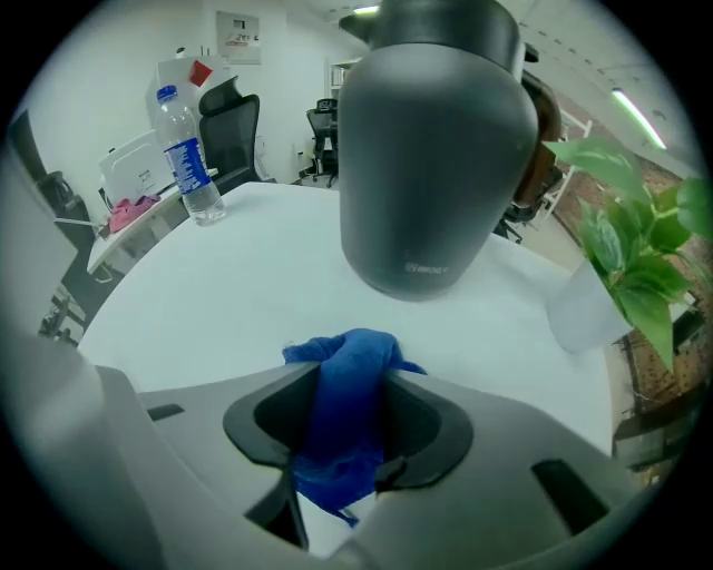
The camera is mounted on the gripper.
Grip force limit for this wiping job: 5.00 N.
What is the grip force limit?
The grip force limit is 5.00 N.
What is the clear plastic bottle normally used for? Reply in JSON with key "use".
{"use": "holding drinking water"}
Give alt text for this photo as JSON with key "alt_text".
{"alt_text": "Wrist view of a gripper holding a blue cloth over a white table with a dark jug, a plastic bottle and a potted plant in an office"}
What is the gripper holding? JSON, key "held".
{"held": "blue cloth"}
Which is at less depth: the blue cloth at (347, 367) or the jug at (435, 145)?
the jug
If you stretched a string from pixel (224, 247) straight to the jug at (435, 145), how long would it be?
25.7cm
